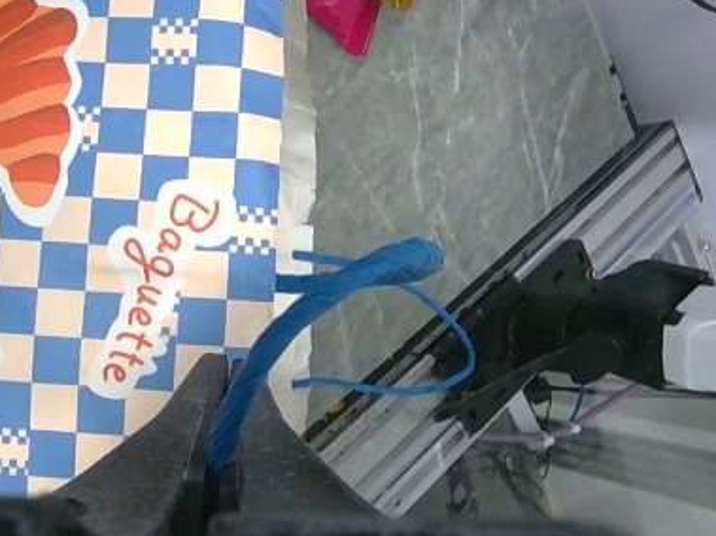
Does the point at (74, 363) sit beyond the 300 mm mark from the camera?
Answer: no
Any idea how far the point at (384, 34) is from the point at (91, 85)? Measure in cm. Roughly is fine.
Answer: 42 cm
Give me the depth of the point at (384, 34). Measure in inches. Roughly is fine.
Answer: 22 in
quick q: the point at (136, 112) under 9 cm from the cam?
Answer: no
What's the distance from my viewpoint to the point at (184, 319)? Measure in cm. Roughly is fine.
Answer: 17 cm
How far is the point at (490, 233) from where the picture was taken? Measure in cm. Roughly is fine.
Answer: 63 cm
